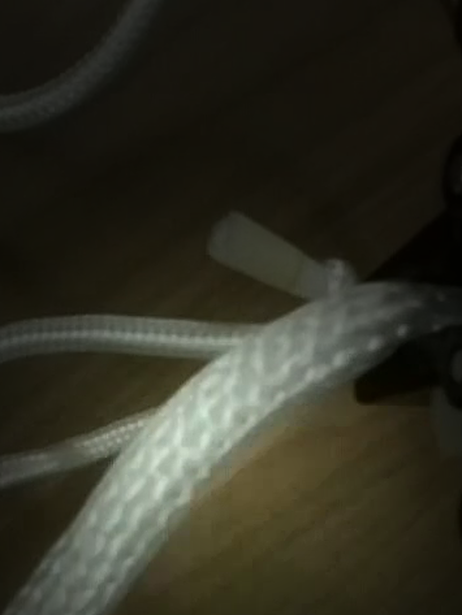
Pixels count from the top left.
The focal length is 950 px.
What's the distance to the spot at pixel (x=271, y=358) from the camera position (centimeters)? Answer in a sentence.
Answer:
Its depth is about 15.0 centimeters.
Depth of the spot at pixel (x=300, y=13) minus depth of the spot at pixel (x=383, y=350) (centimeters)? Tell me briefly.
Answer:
9.7 centimeters farther.
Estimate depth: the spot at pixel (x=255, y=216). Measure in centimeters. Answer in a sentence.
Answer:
The camera is 24.0 centimeters from the spot at pixel (x=255, y=216).
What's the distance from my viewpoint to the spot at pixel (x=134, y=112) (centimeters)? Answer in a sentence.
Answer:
It's roughly 23.3 centimeters from the lens.
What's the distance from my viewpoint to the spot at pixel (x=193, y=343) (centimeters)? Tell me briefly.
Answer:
23.1 centimeters from the camera.
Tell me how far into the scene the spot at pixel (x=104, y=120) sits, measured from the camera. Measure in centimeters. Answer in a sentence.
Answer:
The spot at pixel (x=104, y=120) sits about 23.1 centimeters away.
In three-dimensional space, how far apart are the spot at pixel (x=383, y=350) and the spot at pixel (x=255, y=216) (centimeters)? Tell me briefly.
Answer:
9.4 centimeters
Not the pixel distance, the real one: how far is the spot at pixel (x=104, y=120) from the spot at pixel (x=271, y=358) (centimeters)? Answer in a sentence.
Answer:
It's about 10.1 centimeters.
